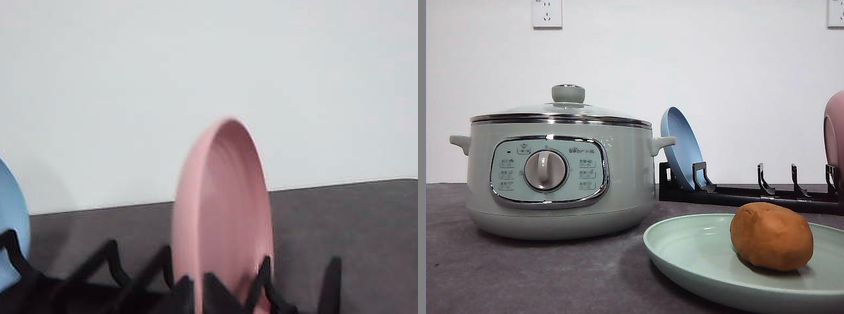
The segment joining the pink dish near <221, 213> and the point at <283, 130> has a length of 353 mm.
The pink dish near <221, 213> lies at roughly 422 mm from the camera.
From the lens, the point at <199, 53> is about 701 mm away.
The point at <117, 308> sits 369 mm from the camera.
Measured point to point, the point at <199, 53> and the point at <117, 308> are 427 mm apart.
From the lens, the point at <259, 94> is about 728 mm away.
The point at <175, 38> is at a depth of 692 mm.
